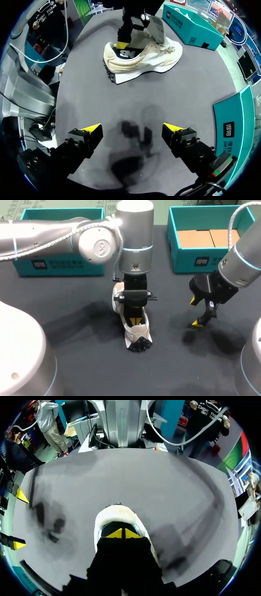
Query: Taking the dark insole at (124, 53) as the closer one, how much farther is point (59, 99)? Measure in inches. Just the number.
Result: 2.4
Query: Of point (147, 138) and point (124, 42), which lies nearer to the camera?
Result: point (124, 42)
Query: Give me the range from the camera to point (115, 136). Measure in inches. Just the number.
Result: 8.6
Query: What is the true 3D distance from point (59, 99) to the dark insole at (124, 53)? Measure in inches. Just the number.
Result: 12.4
